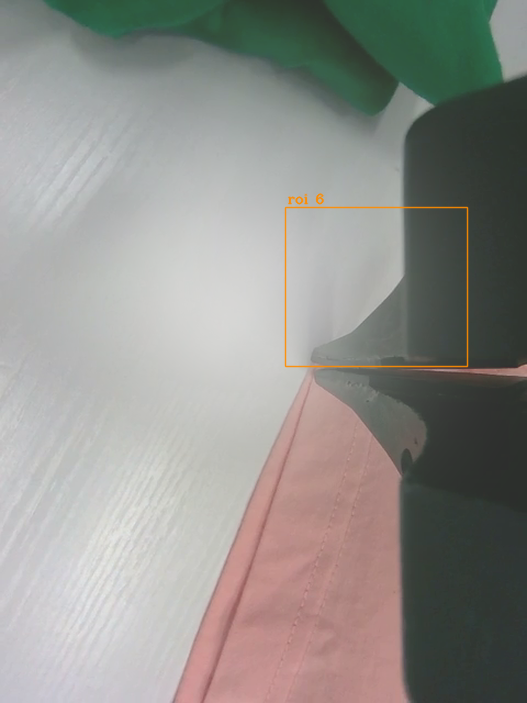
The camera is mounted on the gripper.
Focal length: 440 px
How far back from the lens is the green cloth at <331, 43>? 117 mm.
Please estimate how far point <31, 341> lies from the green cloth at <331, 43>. 112 mm.
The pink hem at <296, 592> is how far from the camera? 151 mm.
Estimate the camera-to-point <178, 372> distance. 127 mm.
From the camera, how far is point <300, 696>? 150 mm.
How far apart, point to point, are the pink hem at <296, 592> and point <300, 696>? 37 mm.
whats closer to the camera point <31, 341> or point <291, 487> Point <31, 341>.
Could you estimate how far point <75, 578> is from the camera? 120 mm.
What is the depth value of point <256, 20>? 110 mm.
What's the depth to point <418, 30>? 107 mm.
